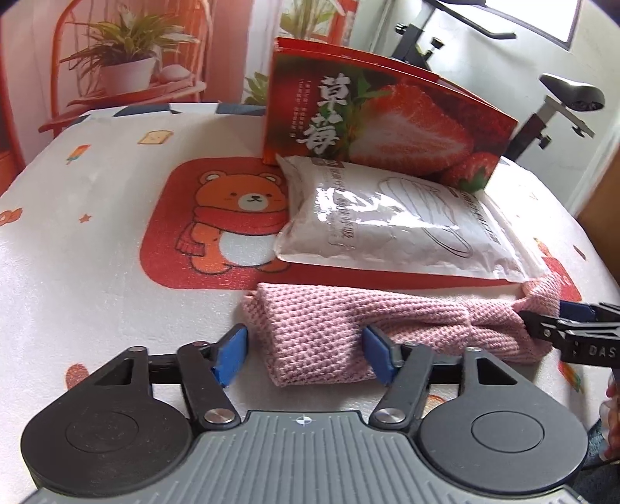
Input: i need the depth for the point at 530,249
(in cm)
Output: 25.8 cm
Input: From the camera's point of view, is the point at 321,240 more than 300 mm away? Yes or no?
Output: no
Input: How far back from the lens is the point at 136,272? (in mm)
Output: 184 mm
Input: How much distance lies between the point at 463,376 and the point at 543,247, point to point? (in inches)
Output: 15.0 in
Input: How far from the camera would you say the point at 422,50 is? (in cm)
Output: 84.6 cm
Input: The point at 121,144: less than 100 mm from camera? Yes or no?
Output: no
